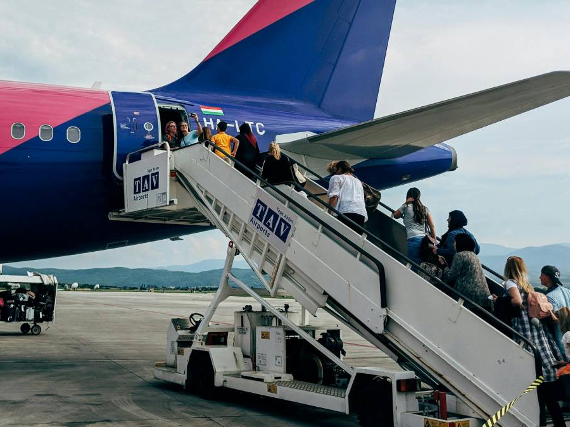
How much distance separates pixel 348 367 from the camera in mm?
7710

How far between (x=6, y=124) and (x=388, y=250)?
7862mm

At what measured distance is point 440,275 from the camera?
785cm

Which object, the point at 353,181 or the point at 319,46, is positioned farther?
the point at 319,46

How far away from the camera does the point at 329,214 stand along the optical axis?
8.33m

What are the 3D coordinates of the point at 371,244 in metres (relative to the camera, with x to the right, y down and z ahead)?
(1.01, 0.36, 7.46)

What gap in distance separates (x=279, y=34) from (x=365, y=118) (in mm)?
3217

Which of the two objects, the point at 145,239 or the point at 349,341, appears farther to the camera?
the point at 349,341

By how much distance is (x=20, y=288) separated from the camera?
21.4 m

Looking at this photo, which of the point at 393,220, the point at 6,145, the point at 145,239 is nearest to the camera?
the point at 393,220

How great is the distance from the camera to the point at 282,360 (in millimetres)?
8933

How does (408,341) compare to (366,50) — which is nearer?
(408,341)

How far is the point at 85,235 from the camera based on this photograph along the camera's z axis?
12.8m

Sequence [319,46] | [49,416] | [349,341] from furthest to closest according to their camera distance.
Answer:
1. [349,341]
2. [319,46]
3. [49,416]

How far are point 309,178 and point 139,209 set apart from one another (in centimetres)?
307

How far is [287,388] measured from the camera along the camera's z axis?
8.19 m

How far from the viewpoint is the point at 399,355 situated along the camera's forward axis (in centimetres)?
731

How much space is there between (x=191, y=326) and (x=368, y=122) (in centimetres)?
474

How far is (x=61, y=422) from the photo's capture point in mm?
7795

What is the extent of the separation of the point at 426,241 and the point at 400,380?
83.0 inches

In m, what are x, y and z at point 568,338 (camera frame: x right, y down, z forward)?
(2.72, 1.20, 6.15)

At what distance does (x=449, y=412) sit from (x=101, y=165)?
7.99m

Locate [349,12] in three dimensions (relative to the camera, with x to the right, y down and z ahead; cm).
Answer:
(167, -522, 1646)
